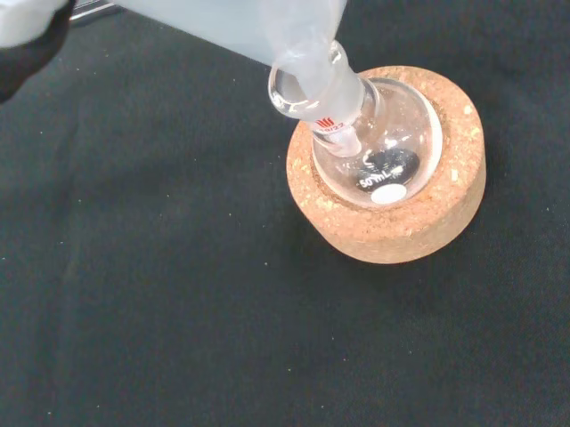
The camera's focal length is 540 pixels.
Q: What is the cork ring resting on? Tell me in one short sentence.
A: The cork ring is resting on a black cloth-like surface.
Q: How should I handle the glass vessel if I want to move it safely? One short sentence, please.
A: Grip it gently but securely by the neck and keep it upright, since glass can break easily.
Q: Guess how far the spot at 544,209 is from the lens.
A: 21.1 cm
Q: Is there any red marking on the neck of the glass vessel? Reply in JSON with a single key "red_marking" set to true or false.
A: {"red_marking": true}
